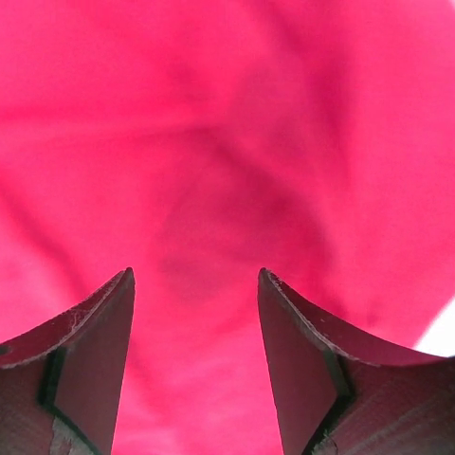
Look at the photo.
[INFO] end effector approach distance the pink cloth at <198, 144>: 4.5 centimeters
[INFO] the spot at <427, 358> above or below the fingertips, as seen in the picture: below
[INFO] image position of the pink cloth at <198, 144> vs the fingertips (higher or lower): higher
